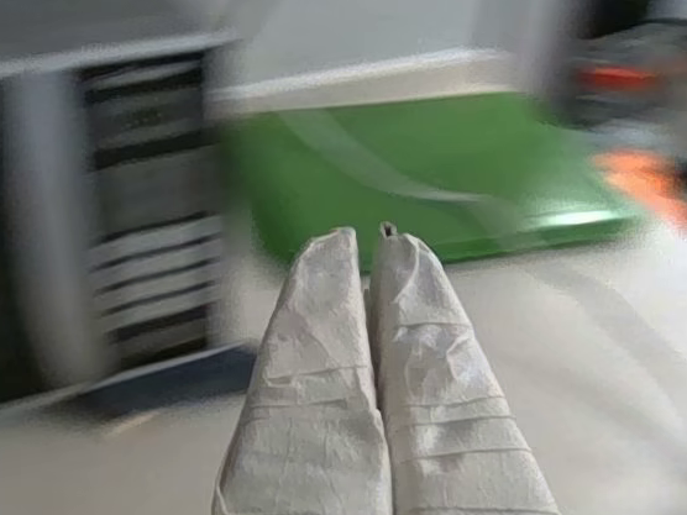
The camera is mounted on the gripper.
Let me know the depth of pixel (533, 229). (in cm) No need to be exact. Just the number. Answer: 78
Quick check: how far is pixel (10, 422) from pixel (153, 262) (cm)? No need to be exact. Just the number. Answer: 17
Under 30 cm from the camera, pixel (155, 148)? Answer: no
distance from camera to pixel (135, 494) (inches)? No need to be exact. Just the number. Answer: 21
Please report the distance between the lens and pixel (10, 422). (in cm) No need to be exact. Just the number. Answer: 57
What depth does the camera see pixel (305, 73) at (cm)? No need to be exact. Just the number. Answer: 100
